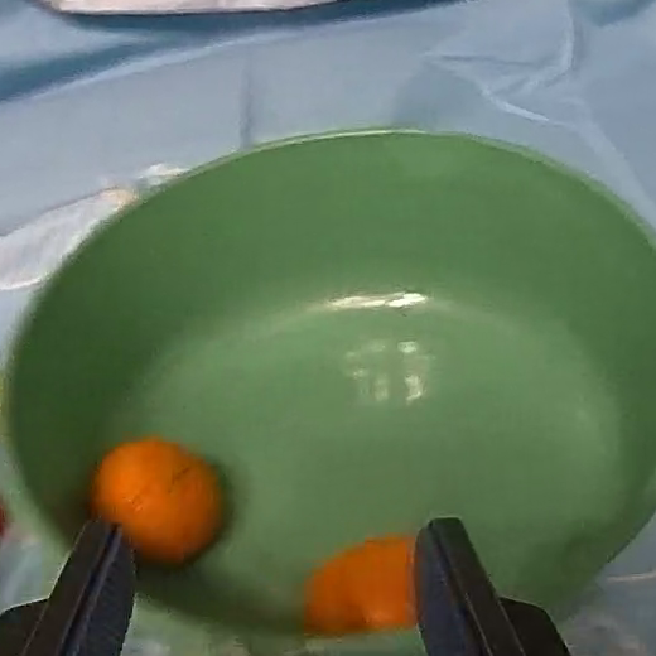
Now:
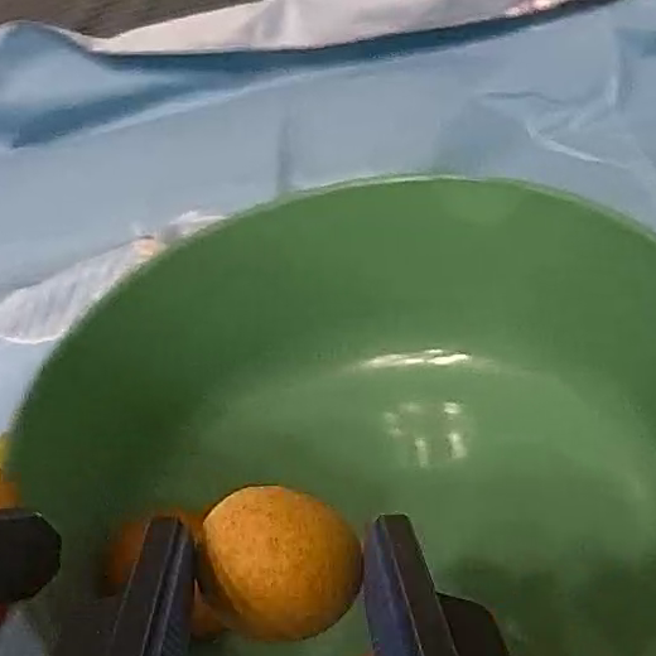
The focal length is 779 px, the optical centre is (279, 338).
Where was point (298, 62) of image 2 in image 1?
[262, 23]
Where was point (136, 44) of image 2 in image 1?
[103, 4]
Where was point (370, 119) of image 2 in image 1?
[330, 78]
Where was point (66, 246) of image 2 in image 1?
[36, 198]
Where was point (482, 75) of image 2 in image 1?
[439, 38]
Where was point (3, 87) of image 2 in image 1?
out of view
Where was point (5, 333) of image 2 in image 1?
out of view
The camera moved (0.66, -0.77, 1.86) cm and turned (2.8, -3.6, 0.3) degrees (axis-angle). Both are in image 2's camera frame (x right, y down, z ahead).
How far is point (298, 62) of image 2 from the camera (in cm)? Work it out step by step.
Same point in image 1: (262, 23)
Lens distortion: too large to triangulate
Estimated depth ≈ 56.6 cm
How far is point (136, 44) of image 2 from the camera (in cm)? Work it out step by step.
Same point in image 1: (103, 4)
Lens distortion: too large to triangulate
Estimated depth ≈ 55.9 cm
